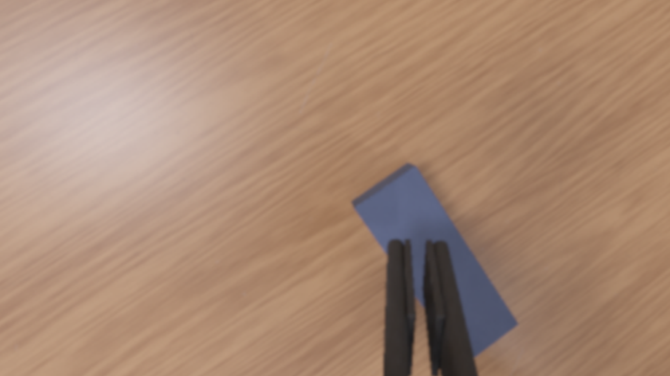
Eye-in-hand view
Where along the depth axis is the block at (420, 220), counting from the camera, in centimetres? approximately 16.4 centimetres
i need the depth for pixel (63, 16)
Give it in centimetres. approximately 16.3 centimetres
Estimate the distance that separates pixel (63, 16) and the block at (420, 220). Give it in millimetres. approximately 142 millimetres
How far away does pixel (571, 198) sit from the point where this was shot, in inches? approximately 7.1 inches
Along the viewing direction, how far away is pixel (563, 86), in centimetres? approximately 17.4 centimetres
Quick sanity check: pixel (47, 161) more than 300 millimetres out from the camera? no
